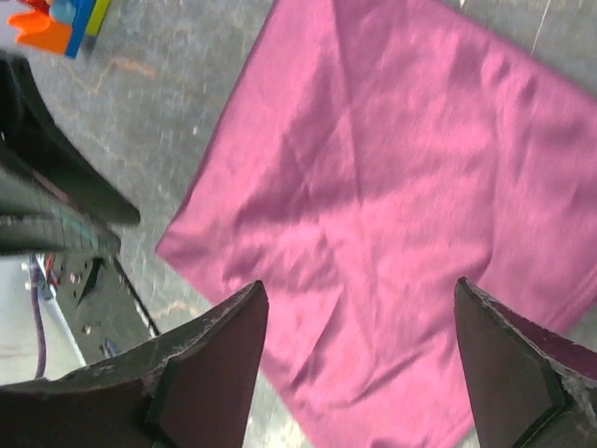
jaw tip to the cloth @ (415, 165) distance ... 0.10 meters
